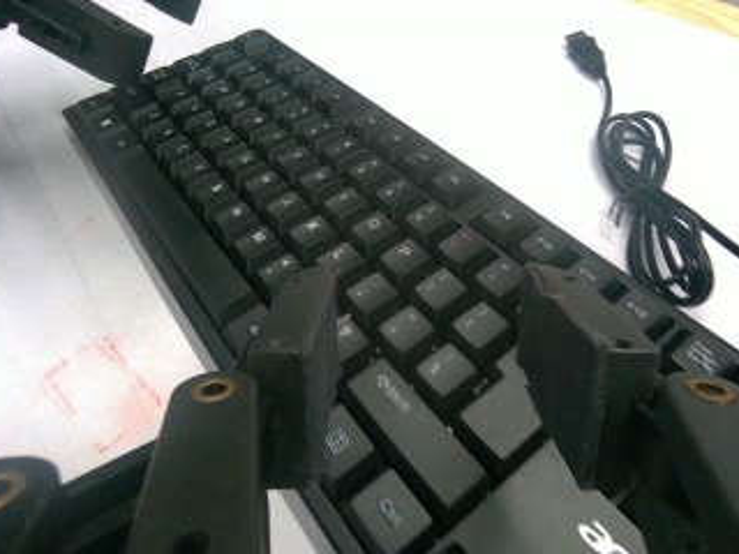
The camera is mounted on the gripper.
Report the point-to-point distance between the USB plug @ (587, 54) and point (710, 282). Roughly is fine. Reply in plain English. The distance separating the USB plug @ (587, 54) and point (710, 282) is roughly 19cm.
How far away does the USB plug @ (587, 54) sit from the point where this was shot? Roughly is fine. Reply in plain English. The USB plug @ (587, 54) has a depth from the camera of 29cm.
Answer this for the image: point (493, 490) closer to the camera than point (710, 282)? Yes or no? yes
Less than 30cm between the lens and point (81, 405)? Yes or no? yes
